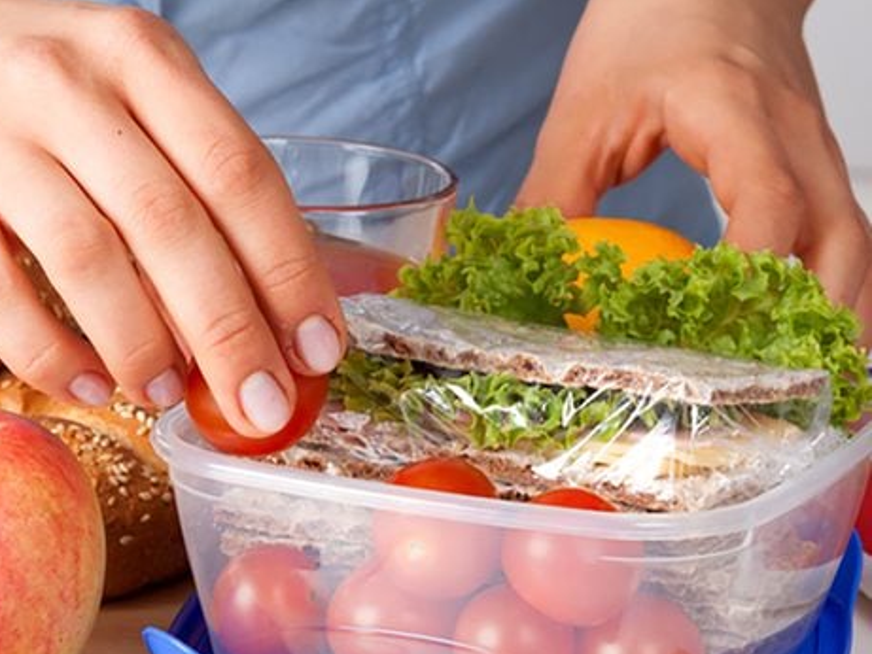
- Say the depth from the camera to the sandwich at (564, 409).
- 90.2 cm
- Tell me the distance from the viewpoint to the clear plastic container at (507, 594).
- 89.2 cm
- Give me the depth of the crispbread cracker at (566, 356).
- 91.5 cm
